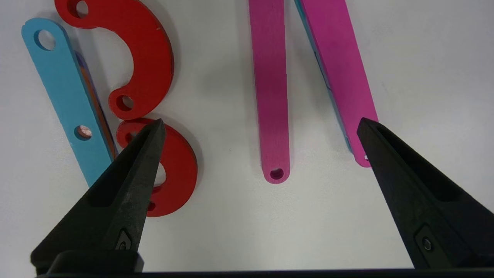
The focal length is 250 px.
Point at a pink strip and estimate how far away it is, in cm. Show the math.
Location: (272, 89)
Endpoints: (256, 92), (287, 91)
Size in the image = √((287 - 256)² + (92 - 91)²) = 31 px
Actual size ≈ 1.9 cm
Distance = focal length · actual size / size in the image = 250 · 1.9 / 31 = 15.3 cm
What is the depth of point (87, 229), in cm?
6.7
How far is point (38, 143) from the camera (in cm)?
15.8
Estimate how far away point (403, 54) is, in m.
0.15
